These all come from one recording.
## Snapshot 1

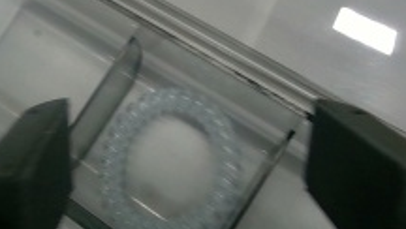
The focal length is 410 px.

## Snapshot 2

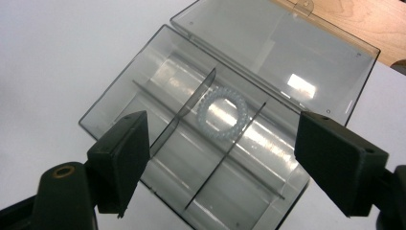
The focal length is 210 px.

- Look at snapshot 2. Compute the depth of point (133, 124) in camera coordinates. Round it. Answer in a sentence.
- Point (133, 124) lies at roughly 3 inches from the camera.
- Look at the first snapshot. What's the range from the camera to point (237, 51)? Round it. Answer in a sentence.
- The estimated depth of point (237, 51) from the camera is 6 inches.
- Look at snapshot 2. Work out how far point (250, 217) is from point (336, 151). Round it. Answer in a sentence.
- Taking depth into account, point (250, 217) and point (336, 151) are 6 inches apart.
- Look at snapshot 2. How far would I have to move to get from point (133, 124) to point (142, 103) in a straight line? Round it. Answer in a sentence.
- The real-world distance between point (133, 124) and point (142, 103) is approximately 6 inches.
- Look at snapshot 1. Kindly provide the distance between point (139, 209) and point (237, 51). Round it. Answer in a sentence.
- Taking depth into account, point (139, 209) and point (237, 51) are 3 inches apart.
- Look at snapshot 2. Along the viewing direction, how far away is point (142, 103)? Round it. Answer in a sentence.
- The range from the camera to point (142, 103) is 9 inches.
